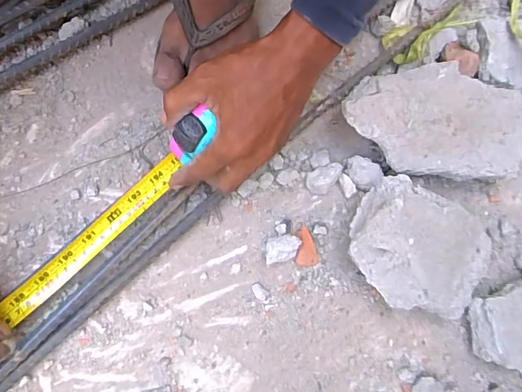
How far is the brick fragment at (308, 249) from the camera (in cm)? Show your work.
Opposite edges: (305, 226), (305, 267)
Real span ≈ 3.8 cm
Apparent span = 267 − 226 = 41 px
Focal length ≈ 430 px
Depth = focal length × real span / apparent span = 430 × 3.8 / 41 = 39.9 cm
